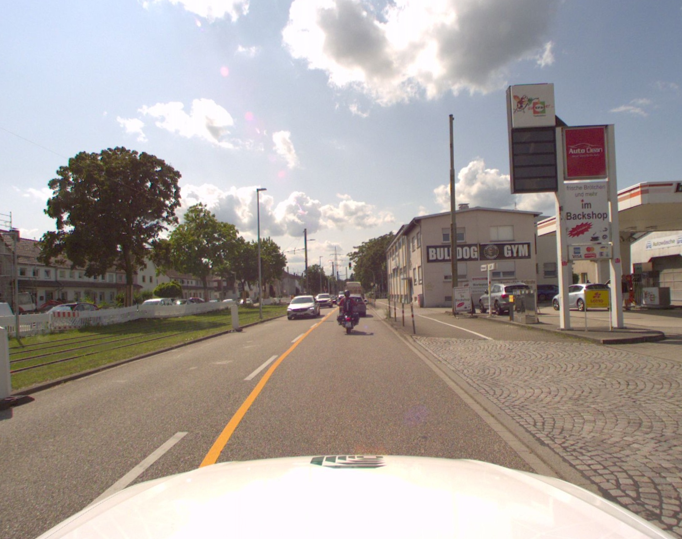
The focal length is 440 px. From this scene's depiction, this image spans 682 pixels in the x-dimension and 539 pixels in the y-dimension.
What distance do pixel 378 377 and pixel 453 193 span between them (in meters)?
18.8

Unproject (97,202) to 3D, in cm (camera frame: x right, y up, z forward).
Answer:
(-1583, 425, 2904)

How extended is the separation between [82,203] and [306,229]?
32.7 metres

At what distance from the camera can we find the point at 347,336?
15.1 meters

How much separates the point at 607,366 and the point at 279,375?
577cm

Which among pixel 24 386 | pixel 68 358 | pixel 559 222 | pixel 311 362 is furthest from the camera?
pixel 559 222

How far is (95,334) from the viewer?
68.4 ft

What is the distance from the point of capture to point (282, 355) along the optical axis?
1047 centimetres

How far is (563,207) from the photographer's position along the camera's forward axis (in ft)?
43.3

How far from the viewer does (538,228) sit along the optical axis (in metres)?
25.1

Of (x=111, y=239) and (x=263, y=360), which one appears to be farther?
(x=111, y=239)

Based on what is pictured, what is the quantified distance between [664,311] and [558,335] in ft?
36.9

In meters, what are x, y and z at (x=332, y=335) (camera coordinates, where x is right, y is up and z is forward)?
(-0.29, -2.29, 15.32)

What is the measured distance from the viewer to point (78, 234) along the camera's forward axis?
1035 inches

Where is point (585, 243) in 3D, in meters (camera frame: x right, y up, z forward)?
(7.25, 0.73, 13.22)

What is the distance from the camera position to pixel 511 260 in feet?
122

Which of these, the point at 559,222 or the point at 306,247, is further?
the point at 306,247

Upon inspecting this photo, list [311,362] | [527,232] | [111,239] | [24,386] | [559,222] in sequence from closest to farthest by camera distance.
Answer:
1. [24,386]
2. [311,362]
3. [559,222]
4. [111,239]
5. [527,232]

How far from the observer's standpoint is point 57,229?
29.4m

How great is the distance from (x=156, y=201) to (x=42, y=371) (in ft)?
73.7

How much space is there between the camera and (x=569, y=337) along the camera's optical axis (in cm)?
1177

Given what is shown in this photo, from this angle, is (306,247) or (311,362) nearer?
(311,362)

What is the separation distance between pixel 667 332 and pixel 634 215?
334 inches
